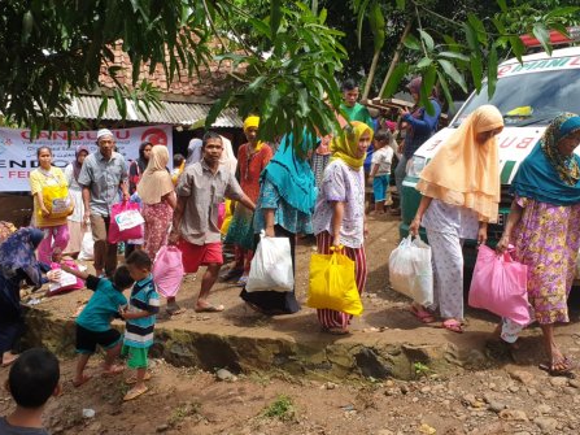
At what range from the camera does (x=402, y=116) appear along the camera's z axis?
7.39m

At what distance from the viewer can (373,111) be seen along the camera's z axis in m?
8.43

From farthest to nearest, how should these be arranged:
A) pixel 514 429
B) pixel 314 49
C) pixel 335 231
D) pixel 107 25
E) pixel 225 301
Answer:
1. pixel 225 301
2. pixel 335 231
3. pixel 514 429
4. pixel 314 49
5. pixel 107 25

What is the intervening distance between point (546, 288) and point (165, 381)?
2820mm

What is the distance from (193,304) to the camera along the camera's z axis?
5854mm

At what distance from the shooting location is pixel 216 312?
216 inches

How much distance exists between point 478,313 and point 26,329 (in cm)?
427

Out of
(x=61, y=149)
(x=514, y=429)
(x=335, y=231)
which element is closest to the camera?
(x=514, y=429)

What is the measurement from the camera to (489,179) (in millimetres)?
4551

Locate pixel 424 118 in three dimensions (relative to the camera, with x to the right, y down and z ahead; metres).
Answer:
(1.46, -1.07, 7.22)

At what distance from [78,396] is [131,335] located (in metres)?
0.82

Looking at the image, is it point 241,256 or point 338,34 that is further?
point 241,256

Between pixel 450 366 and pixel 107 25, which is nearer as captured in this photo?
pixel 107 25

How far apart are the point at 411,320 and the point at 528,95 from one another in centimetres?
216

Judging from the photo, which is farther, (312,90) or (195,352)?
(195,352)

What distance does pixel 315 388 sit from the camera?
4.51 metres

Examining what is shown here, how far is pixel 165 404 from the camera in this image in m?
4.67

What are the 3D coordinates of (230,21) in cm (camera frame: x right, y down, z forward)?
(-30, -99, 330)

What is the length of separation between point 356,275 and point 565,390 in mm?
1495

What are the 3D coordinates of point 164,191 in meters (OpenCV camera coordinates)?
(-1.17, -0.24, 6.00)

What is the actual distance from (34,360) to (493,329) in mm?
3429

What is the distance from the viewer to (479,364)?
14.4 ft

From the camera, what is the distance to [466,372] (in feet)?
14.3
